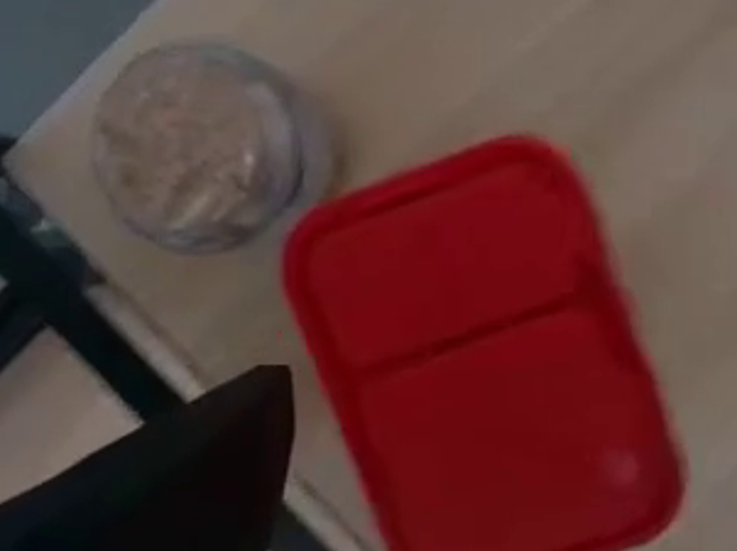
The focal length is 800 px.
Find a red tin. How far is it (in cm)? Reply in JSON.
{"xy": [478, 361], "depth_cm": 11.8}
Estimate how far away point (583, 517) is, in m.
0.119
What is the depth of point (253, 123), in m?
0.142
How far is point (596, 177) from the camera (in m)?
0.196
